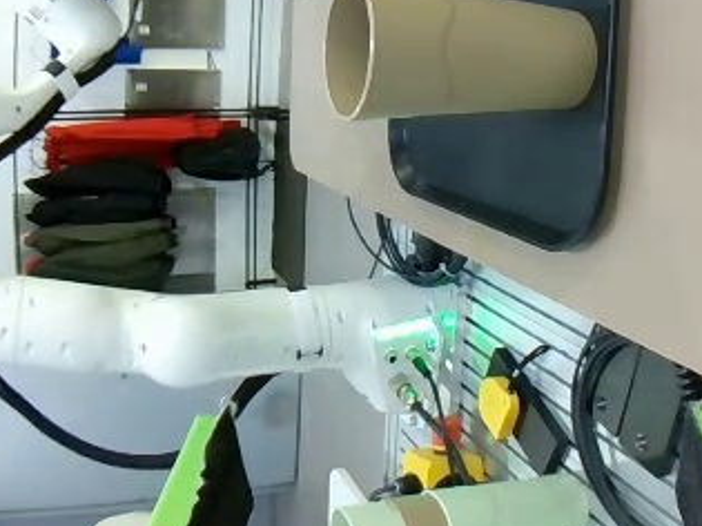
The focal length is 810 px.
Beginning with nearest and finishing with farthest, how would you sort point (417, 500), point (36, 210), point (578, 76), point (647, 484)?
point (578, 76) < point (647, 484) < point (417, 500) < point (36, 210)

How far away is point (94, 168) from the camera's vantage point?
389.9 cm

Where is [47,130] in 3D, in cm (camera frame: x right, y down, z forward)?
(-156.1, -65.1, 390.6)

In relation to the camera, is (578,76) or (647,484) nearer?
(578,76)

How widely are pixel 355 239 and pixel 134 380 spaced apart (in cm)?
151.1

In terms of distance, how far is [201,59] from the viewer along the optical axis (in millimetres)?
4241

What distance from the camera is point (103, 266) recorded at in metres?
3.973

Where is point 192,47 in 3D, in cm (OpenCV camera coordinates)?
(-87.1, -114.5, 421.0)

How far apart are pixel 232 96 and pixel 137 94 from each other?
52.9cm

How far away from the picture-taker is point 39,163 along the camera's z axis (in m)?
4.005

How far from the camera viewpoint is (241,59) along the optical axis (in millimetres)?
4303

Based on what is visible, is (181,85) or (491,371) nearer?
(491,371)

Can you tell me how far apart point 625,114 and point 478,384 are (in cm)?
54.1

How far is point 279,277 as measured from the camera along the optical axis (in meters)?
4.654

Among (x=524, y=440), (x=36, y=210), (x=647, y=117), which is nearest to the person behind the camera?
(x=647, y=117)

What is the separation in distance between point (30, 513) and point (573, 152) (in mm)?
4748

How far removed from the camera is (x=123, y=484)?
444.5 centimetres

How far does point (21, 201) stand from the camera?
13.201ft

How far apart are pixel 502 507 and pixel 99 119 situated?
3.825 meters

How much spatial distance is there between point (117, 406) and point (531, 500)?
3.698m

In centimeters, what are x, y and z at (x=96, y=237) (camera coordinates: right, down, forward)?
(-127.8, -11.5, 392.8)

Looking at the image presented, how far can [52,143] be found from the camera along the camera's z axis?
12.736ft

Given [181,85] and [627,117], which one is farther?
[181,85]
